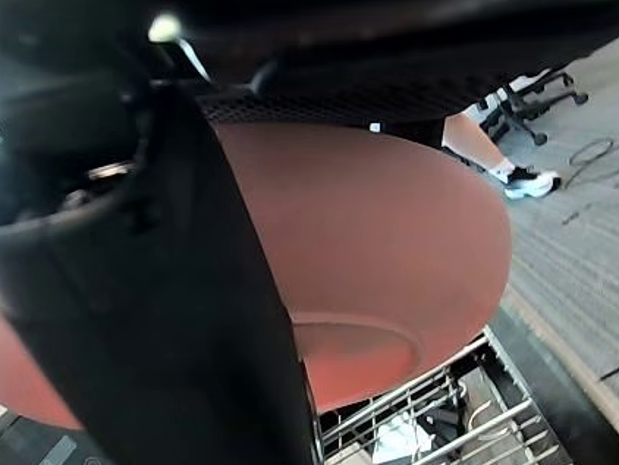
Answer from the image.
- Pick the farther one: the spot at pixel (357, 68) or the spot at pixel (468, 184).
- the spot at pixel (468, 184)
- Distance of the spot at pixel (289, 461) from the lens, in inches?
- ~2.9 in
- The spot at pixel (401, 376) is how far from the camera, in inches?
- ~4.7 in
